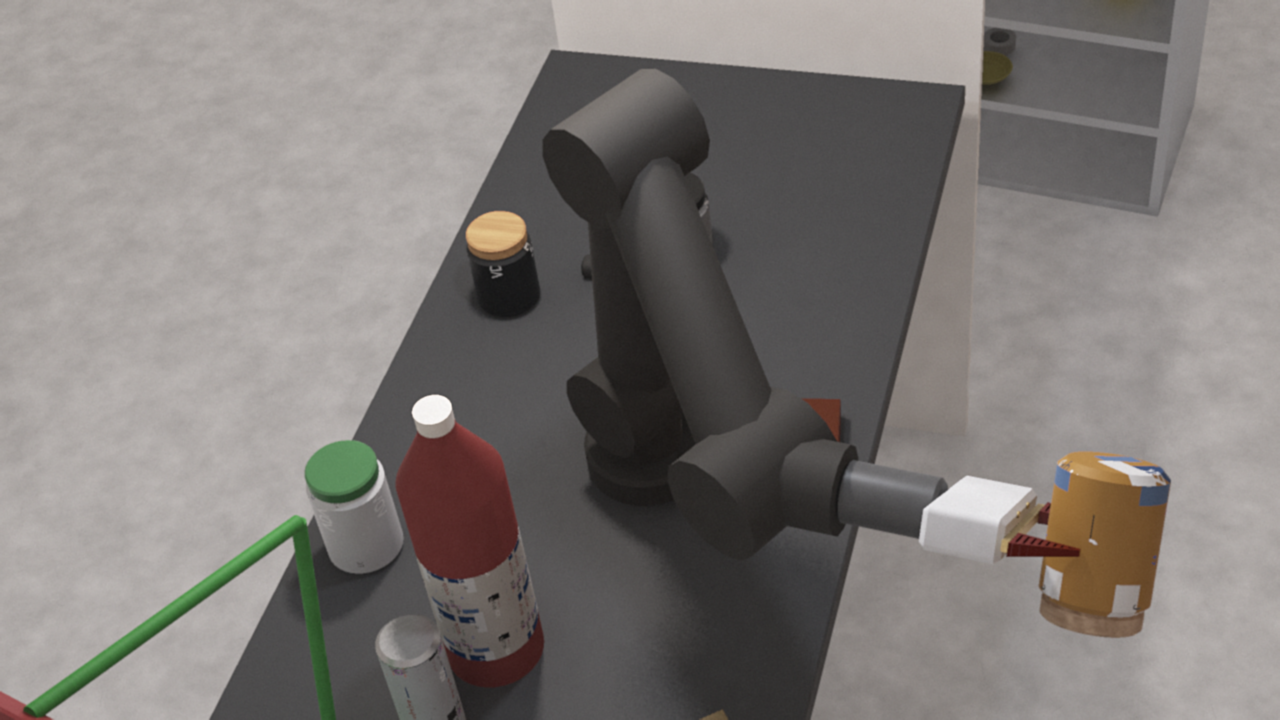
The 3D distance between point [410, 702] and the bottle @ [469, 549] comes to 0.5 ft.
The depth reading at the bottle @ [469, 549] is 4.8 ft.
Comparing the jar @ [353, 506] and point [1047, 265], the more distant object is point [1047, 265].
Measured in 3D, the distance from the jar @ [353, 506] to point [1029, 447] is 4.1 ft.
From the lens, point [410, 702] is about 4.9 ft away.
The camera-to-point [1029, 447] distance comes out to 8.5 ft.
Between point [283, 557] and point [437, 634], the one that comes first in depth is point [437, 634].
